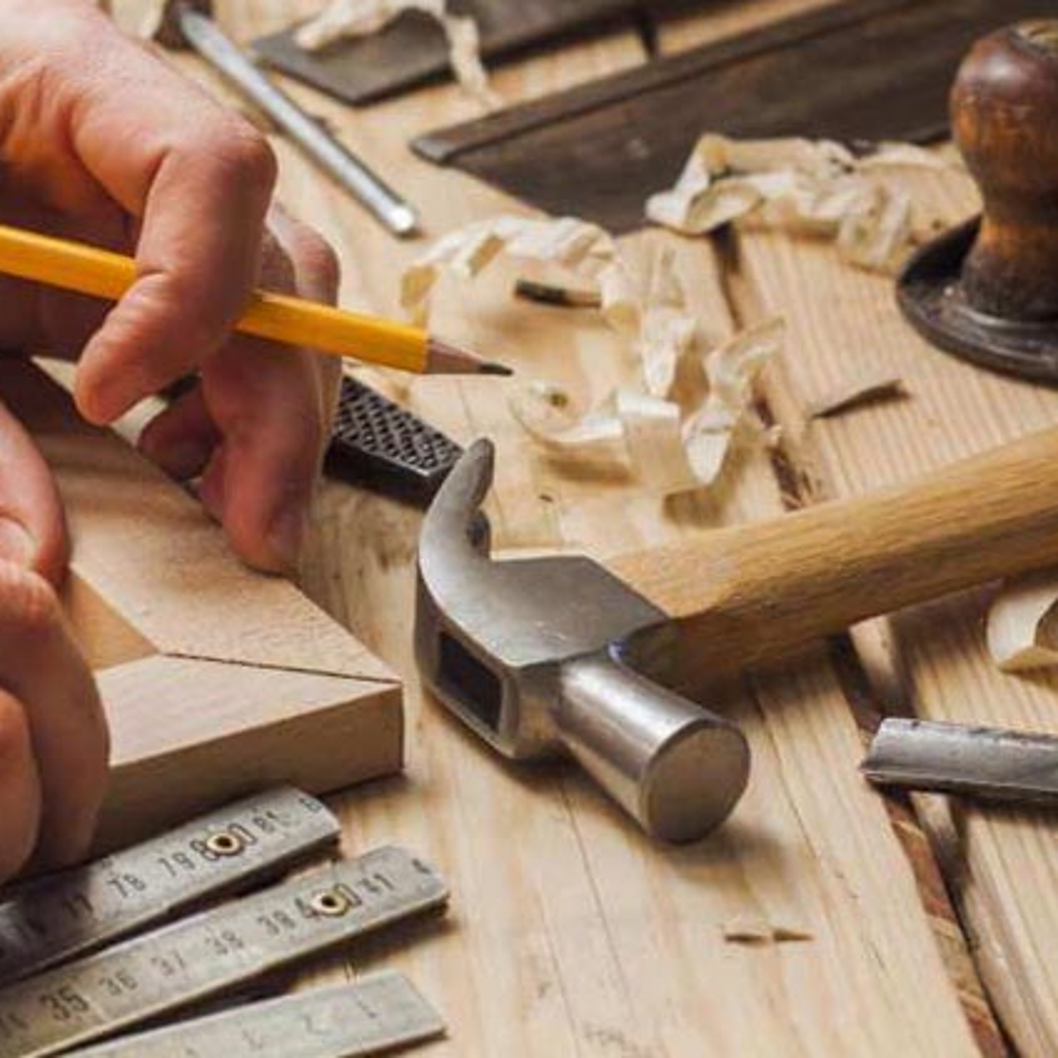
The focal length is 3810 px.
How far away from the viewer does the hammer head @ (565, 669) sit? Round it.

Depth: 65 cm.

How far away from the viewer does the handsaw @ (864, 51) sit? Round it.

Depth: 94 cm.

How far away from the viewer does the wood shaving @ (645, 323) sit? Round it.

Depth: 80 cm.

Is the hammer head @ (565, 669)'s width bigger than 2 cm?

yes

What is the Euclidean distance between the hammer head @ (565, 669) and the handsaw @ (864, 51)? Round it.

33 cm or so.

